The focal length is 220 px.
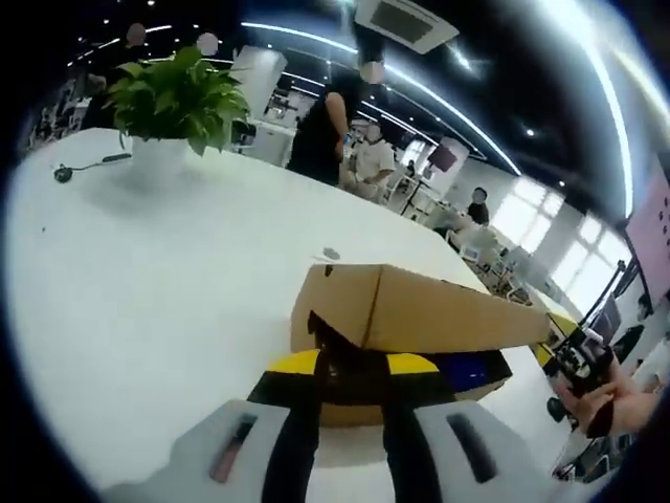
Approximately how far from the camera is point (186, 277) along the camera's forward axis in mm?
249

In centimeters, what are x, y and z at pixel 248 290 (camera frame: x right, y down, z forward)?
(-14.1, 5.1, 29.0)

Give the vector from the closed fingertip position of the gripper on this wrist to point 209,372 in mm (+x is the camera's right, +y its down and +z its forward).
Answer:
(-138, 69, 46)

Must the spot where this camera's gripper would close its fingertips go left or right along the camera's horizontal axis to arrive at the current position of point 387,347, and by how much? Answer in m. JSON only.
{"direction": "right", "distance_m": 0.023}

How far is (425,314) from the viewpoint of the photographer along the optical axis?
4.39 inches

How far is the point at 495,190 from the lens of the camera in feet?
15.542

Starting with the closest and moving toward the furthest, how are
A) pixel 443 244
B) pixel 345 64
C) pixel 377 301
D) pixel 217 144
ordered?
pixel 377 301, pixel 217 144, pixel 443 244, pixel 345 64

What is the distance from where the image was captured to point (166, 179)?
411mm

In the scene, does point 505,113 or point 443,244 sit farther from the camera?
point 505,113

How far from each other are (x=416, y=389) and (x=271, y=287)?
28.1cm

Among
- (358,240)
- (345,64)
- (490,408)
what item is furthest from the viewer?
(345,64)

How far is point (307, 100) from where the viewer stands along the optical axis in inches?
191.94

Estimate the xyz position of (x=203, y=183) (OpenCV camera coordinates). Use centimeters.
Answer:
(-38.7, -19.1, 48.1)

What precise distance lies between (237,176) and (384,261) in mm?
525

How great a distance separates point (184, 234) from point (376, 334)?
0.370 m

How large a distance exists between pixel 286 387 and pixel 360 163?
281.6 cm

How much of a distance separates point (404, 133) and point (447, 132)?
330.7cm

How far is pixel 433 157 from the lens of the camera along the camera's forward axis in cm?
314.3

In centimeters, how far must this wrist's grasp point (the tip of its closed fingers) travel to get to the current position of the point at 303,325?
9.3

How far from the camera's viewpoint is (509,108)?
2.105 meters

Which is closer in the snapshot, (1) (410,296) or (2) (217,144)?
(1) (410,296)

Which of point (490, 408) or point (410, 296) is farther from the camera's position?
point (490, 408)

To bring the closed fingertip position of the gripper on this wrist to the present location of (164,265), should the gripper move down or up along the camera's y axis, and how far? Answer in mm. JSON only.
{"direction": "up", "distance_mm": 35}

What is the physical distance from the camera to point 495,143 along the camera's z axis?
355.6 cm

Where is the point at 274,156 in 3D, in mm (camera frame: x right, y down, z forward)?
(-1004, -1360, 2729)

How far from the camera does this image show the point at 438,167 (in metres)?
3.260

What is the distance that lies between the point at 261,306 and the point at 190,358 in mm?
126
